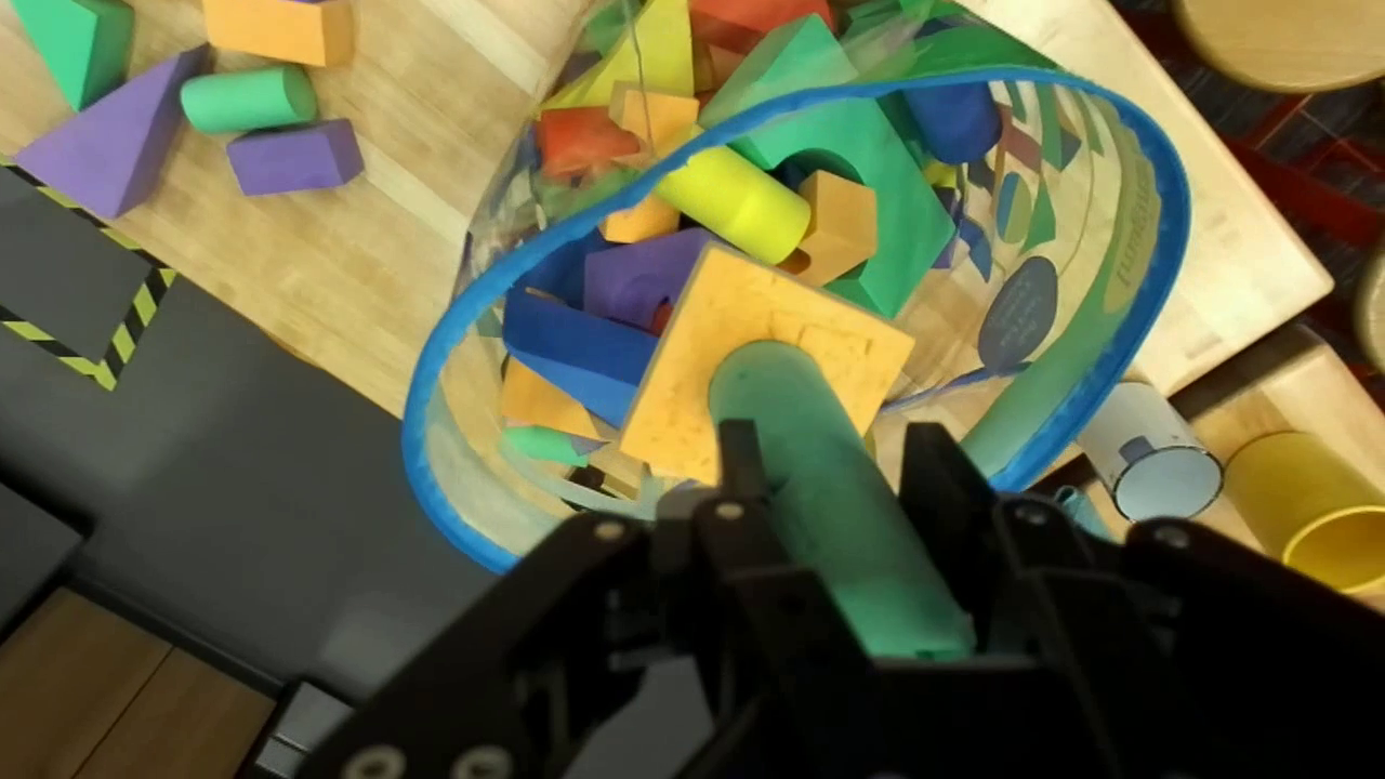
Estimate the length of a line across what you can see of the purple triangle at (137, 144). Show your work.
Physical span ≈ 6.7 cm
Opposite edges: (107, 96), (159, 178)
Span in pixels = √((159 − 107)² + (178 − 96)²) = 97 px
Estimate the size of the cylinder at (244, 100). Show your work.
Physical span ≈ 8.2 cm
Opposite edges: (184, 108), (313, 92)
Span in pixels = √((313 − 184)² + (108 − 92)²) = 130 px
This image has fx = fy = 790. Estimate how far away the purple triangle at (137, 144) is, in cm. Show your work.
Distance = focal length × physical span / span in pixels = 790 × 6.7 / 97 = 54.6 cm
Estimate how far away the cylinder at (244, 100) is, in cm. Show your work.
Distance = focal length × physical span / span in pixels = 790 × 8.2 / 130 = 49.8 cm
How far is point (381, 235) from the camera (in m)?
0.602
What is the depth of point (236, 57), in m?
0.538
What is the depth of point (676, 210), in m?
0.429
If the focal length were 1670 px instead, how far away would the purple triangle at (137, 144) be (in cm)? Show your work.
Distance = focal length × physical span / span in pixels = 1670 × 6.7 / 97 = 115.4 cm
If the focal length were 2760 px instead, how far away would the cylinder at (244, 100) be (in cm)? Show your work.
Distance = focal length × physical span / span in pixels = 2760 × 8.2 / 130 = 174.1 cm
